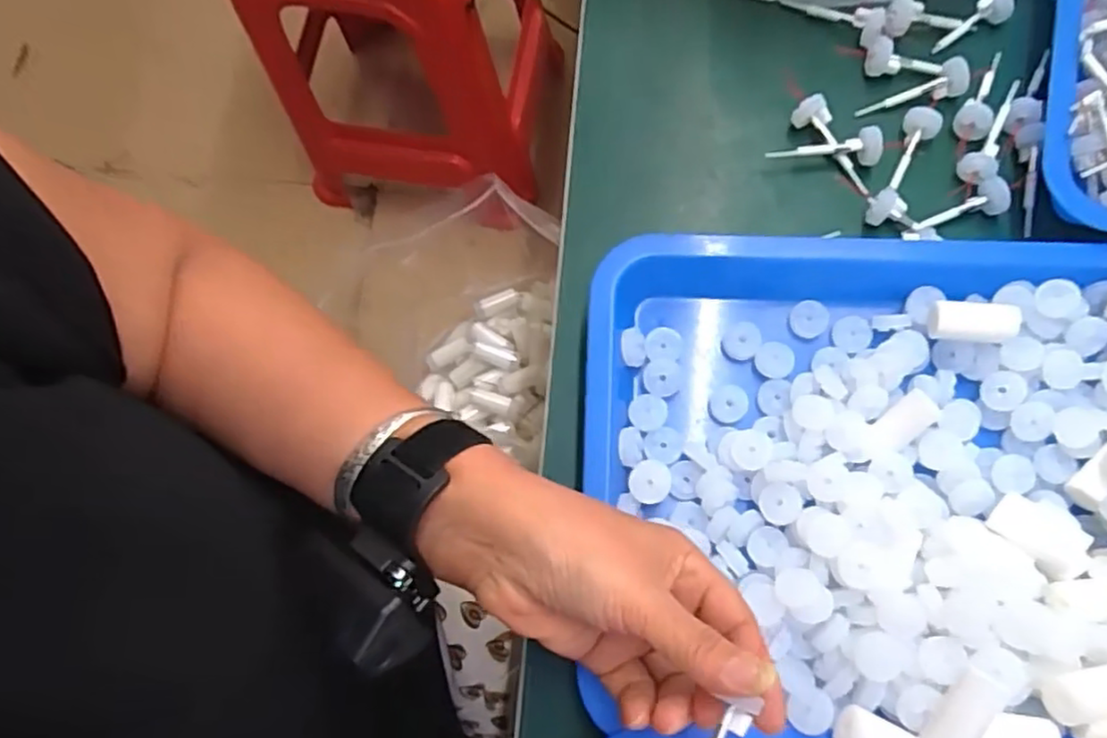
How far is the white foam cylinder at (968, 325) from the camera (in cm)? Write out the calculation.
Edge pixels: (927, 318), (1021, 325)
Physical span: about 5.0 cm
Span in pixels = sqrt((1021 - 927)^2 + (325 - 318)^2) = 94 px
Focal length: about 680 px
Depth = focal length * physical span / span in pixels = 680 * 5.0 / 94 = 36.2 cm
